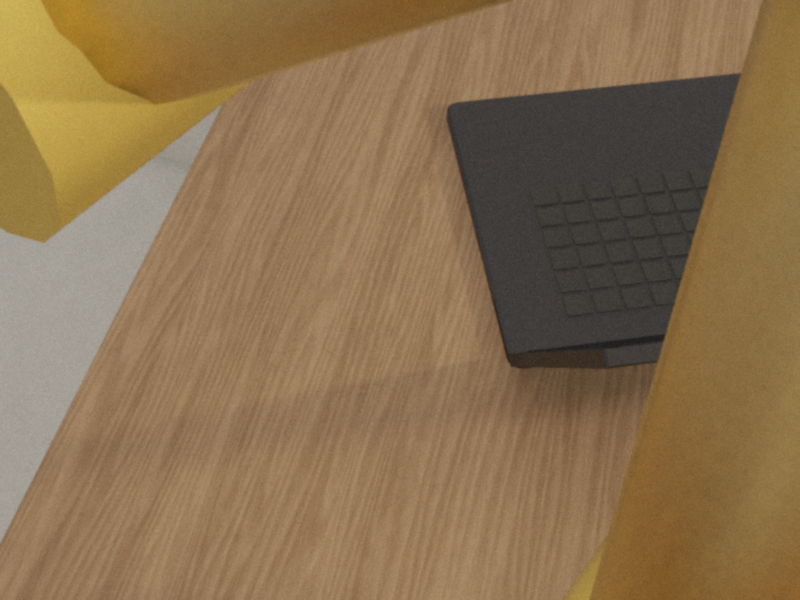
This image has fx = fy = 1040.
**Question:** How far is the surface at (160,70) from the surface at (554,323)? (in meters)
**Answer:** 0.433 metres

**Question:** Estimate depth: the surface at (426,6). (in meters)
**Answer:** 0.198 metres

**Question:** Do you think the surface at (160,70) or the surface at (461,187) is closer to the camera?
**Answer:** the surface at (160,70)

